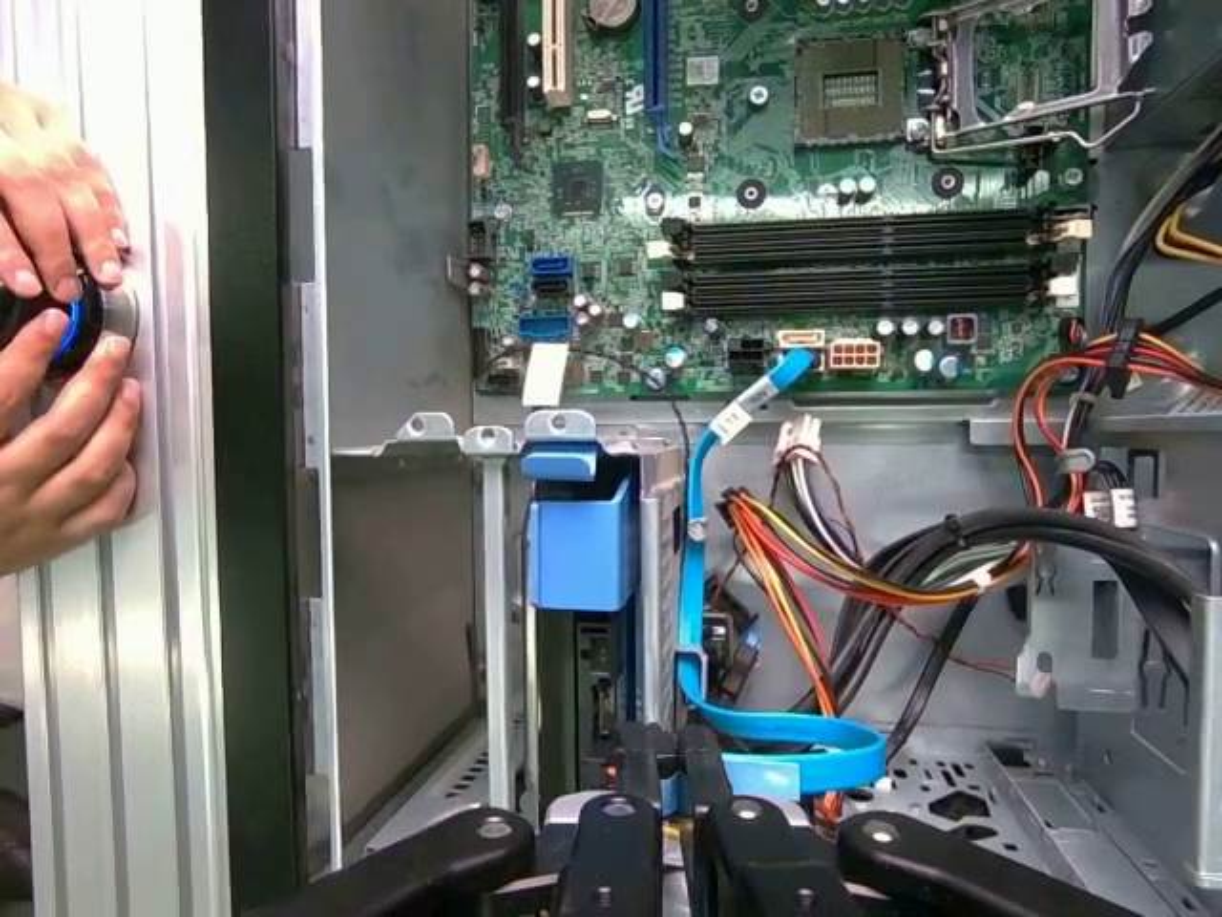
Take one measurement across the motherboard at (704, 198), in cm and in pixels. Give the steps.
Actual size ≈ 24.8 cm
Edges: (470, 198), (1089, 198)
Size in pixels = 1089 - 470 = 619 px
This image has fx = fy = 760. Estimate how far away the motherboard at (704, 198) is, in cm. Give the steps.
Depth = focal length * actual size / size in pixels = 760 * 24.8 / 619 = 30.4 cm
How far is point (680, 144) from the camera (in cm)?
31.1
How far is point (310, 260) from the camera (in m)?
0.182
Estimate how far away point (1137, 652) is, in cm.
25.0
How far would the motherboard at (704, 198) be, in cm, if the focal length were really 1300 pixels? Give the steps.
Depth = focal length * actual size / size in pixels = 1300 * 24.8 / 619 = 52.1 cm
